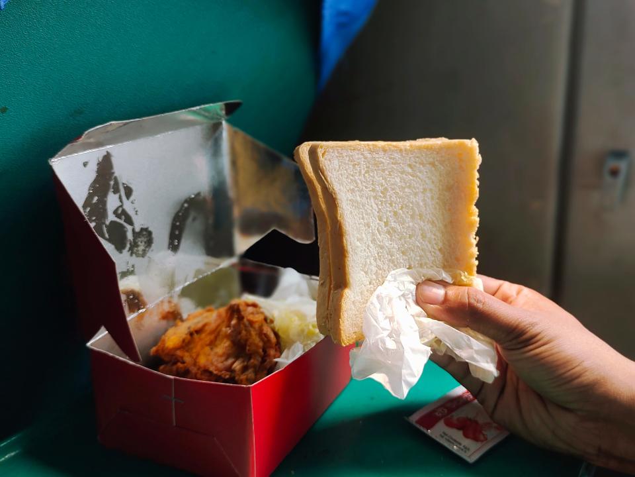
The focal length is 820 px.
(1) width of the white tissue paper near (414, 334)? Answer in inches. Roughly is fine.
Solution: 3 inches.
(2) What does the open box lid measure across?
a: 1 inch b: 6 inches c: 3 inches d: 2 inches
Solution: b: 6 inches
